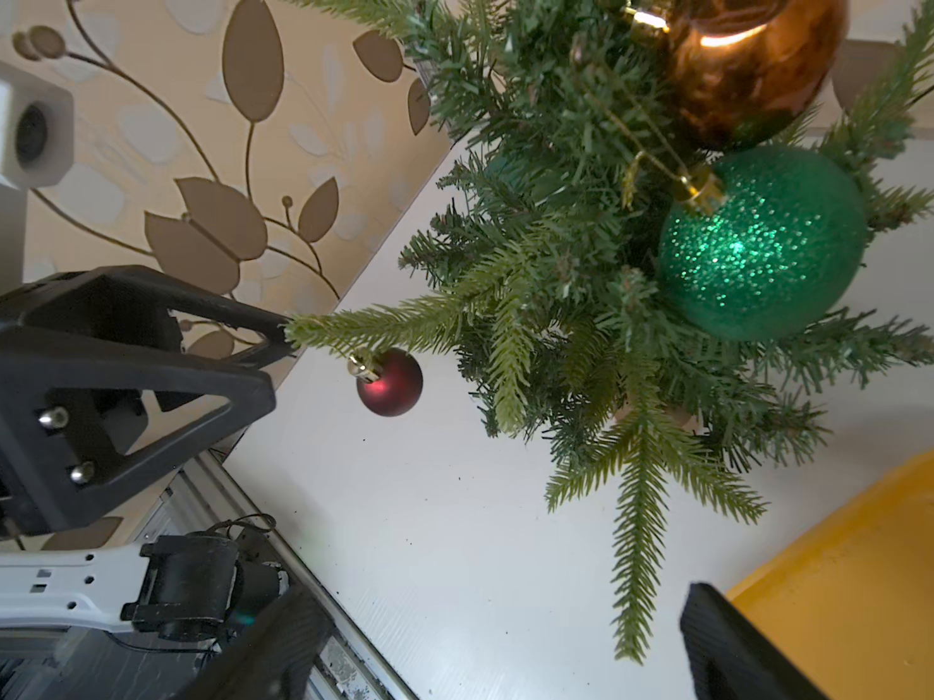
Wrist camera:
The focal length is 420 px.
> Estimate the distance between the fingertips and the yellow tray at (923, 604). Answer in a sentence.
The distance from the fingertips to the yellow tray at (923, 604) is 36.7 cm.
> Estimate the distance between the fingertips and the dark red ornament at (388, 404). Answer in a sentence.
The distance from the fingertips to the dark red ornament at (388, 404) is 9.1 cm.
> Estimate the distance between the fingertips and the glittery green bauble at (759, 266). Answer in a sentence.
The distance from the fingertips to the glittery green bauble at (759, 266) is 11.3 cm.
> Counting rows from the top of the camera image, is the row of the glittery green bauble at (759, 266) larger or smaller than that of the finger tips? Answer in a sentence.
The row number is smaller for the glittery green bauble at (759, 266).
